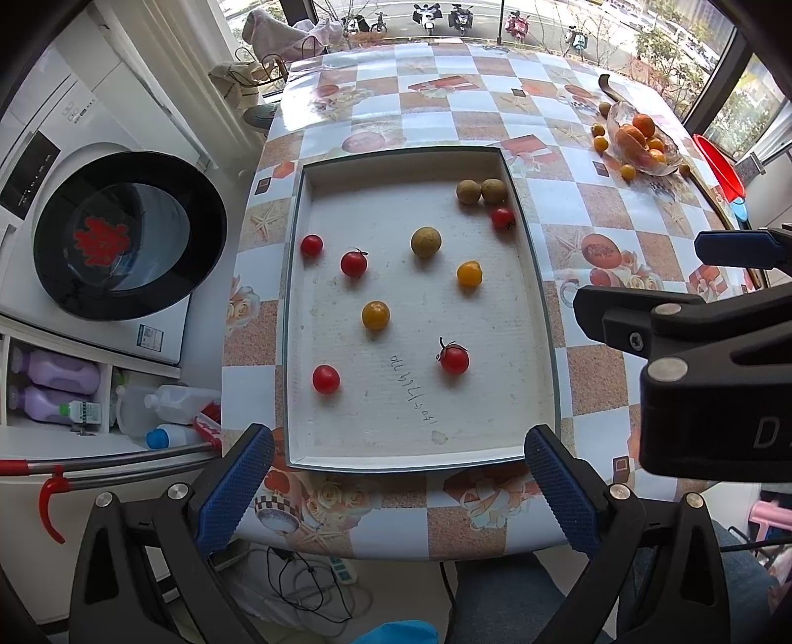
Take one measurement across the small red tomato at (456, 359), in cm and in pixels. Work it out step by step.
Physical size: about 2.4 cm
Endpoints: (439, 352), (468, 365)
Size in the image = sqrt((468 - 439)^2 + (365 - 352)^2) = 32 px
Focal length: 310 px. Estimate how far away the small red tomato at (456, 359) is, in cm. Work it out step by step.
Distance = focal length * physical size / size in the image = 310 * 2.4 / 32 = 23.2 cm
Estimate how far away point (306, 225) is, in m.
0.286
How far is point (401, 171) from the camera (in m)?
0.292
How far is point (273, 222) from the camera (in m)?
0.302
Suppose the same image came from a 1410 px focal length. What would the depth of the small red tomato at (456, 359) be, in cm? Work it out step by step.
Distance = focal length * physical size / size in the image = 1410 * 2.4 / 32 = 105.8 cm
